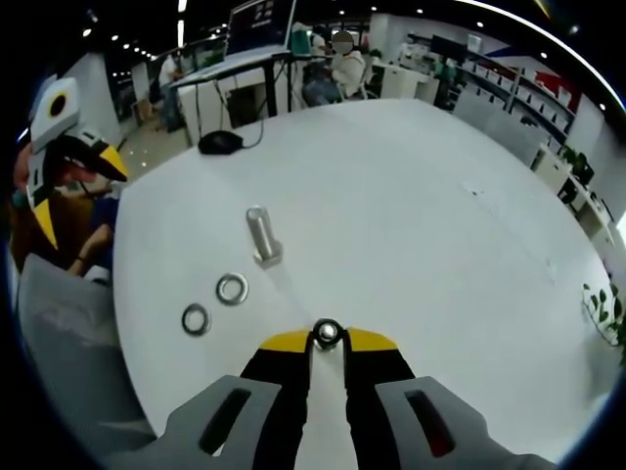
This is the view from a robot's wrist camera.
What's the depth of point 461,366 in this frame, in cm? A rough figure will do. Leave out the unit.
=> 15
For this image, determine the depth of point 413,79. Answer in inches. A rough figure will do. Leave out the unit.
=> 94
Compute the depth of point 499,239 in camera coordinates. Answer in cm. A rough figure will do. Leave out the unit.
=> 25
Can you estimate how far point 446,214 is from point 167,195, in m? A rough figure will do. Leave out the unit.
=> 0.46
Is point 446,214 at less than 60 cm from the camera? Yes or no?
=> yes
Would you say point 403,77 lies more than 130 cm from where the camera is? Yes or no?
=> yes
